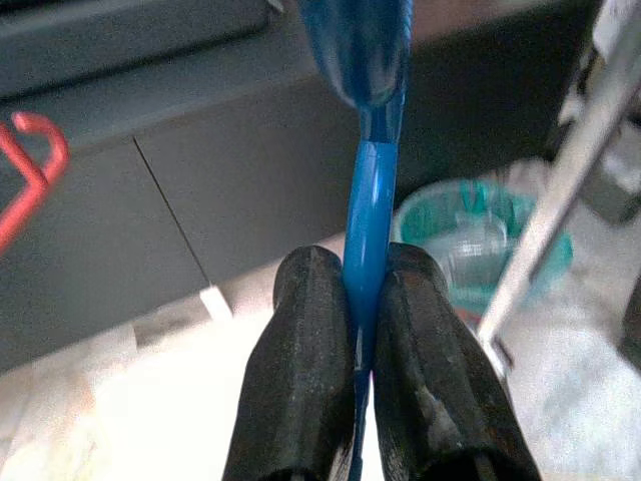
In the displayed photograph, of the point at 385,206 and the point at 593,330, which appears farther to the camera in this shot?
the point at 593,330

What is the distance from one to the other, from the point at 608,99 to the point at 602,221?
0.925 metres

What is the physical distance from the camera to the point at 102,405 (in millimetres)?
859

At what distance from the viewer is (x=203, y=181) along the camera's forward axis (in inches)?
22.12

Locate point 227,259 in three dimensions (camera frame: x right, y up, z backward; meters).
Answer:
(-0.163, -0.035, -0.688)

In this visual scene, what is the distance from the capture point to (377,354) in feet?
0.244

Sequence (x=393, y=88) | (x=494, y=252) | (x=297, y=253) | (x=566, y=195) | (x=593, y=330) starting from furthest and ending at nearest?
(x=593, y=330), (x=494, y=252), (x=566, y=195), (x=297, y=253), (x=393, y=88)

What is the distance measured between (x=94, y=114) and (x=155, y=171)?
10.1 centimetres

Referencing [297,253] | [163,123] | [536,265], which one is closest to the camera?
[297,253]

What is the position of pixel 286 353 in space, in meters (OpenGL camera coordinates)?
(-0.006, -0.018, -0.062)

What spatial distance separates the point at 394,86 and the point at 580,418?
0.865 m

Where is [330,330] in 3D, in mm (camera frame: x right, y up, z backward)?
(1, -15, -66)

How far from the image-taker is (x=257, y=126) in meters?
0.539

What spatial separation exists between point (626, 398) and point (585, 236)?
0.397 meters

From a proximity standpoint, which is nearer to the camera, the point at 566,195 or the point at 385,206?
the point at 385,206

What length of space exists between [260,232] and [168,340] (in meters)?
0.453

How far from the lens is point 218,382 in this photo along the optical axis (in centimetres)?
86.2

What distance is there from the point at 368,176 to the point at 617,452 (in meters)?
0.855

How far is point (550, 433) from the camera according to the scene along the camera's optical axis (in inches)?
27.83

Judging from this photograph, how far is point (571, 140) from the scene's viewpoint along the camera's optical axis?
290mm

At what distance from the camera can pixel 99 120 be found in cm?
49.5

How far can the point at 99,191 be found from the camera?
509 millimetres

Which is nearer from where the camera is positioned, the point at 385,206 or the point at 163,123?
the point at 385,206
